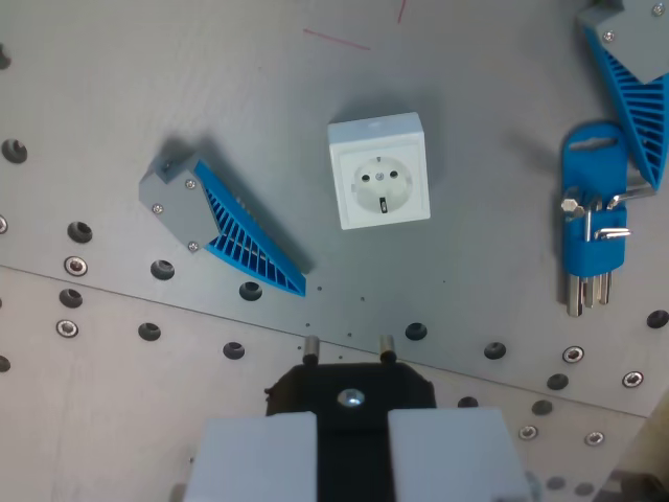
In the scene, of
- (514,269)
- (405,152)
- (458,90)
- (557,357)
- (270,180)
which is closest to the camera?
(405,152)

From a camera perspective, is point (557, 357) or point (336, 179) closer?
point (336, 179)

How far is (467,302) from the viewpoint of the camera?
20.07 inches

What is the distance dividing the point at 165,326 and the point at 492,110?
301 millimetres

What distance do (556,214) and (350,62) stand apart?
19.0 cm

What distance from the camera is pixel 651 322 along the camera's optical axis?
1.700 ft

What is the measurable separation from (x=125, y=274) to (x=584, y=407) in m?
0.402

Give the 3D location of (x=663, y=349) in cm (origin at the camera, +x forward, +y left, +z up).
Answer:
(53.0, -27.8, -7.7)

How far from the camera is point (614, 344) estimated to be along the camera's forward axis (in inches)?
20.78

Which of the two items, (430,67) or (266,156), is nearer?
(430,67)

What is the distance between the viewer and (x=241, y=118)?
44.3cm

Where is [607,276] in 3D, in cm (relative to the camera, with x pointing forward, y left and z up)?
(48.2, -21.1, -1.5)

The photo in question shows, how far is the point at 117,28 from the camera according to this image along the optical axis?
16.47 inches

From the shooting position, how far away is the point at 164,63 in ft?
1.402

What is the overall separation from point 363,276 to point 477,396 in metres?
0.156

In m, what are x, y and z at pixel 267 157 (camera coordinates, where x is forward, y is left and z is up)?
(0.455, 0.044, 0.071)

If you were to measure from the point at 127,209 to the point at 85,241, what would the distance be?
44mm

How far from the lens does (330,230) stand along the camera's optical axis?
1.577 ft

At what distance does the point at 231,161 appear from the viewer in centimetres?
45.7

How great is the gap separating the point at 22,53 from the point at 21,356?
9.76 inches

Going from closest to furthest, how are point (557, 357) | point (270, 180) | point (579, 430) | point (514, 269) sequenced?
1. point (270, 180)
2. point (514, 269)
3. point (557, 357)
4. point (579, 430)

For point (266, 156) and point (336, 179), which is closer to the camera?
point (336, 179)

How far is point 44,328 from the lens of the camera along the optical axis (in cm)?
52.3
